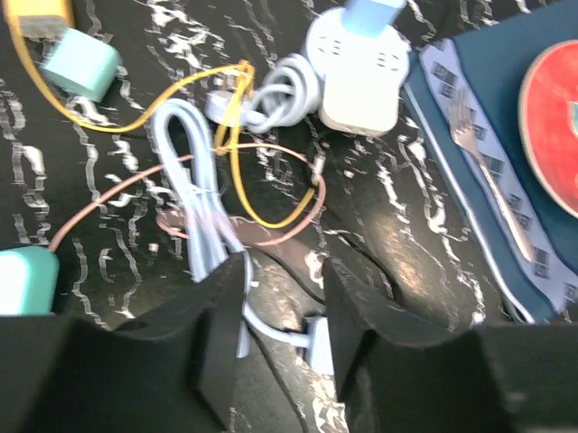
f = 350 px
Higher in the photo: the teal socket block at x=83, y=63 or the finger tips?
the teal socket block at x=83, y=63
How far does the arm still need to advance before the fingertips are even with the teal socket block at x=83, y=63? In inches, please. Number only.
8
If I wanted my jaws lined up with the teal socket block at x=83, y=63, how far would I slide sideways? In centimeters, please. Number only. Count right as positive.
-17
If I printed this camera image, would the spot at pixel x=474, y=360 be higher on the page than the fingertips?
no
